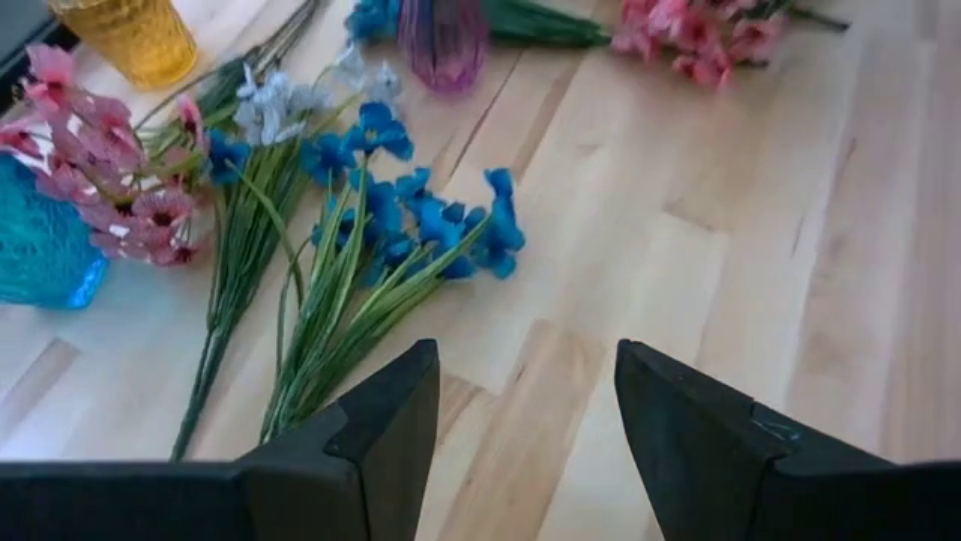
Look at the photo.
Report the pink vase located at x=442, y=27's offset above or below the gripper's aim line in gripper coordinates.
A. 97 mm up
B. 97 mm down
A.
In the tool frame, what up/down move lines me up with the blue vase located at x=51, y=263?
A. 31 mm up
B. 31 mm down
B.
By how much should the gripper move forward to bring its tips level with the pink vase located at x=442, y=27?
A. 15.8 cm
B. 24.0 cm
B.
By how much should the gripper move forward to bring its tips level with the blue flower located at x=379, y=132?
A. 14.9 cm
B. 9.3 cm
A.
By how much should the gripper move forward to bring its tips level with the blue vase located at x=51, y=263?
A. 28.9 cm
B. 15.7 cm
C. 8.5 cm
B.
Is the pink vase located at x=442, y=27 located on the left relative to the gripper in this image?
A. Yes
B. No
A.
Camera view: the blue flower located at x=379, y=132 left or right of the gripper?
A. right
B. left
B.
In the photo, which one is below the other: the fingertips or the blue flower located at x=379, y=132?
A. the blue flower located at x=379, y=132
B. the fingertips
B.
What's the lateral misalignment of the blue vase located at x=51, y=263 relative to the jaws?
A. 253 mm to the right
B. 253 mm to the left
B.
